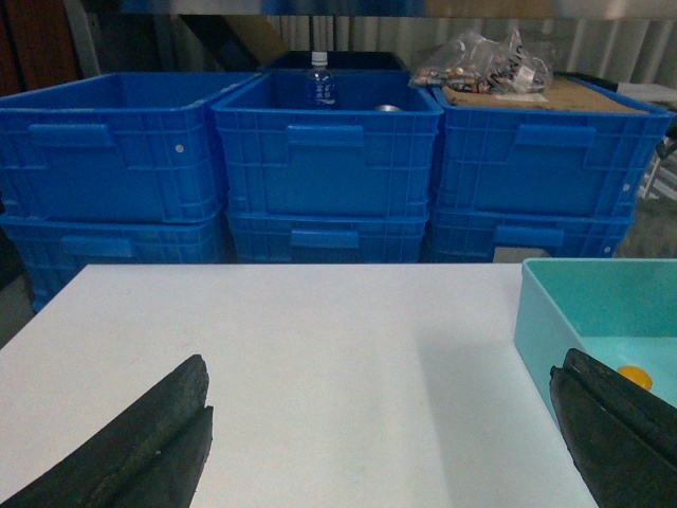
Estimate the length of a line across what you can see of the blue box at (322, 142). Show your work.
Real size ~ 28.6 cm
Opposite edges: (224, 141), (432, 145)
Apparent size = sqrt((432 - 224)**2 + (145 - 141)**2) = 208 px
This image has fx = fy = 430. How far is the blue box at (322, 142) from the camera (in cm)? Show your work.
Depth = focal length * real size / apparent size = 430 * 28.6 / 208 = 59.1 cm
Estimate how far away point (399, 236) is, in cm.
65.2
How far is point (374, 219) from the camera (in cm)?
63.7
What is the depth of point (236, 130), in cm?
57.7
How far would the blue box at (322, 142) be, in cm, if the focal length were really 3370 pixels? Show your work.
Depth = focal length * real size / apparent size = 3370 * 28.6 / 208 = 463.4 cm
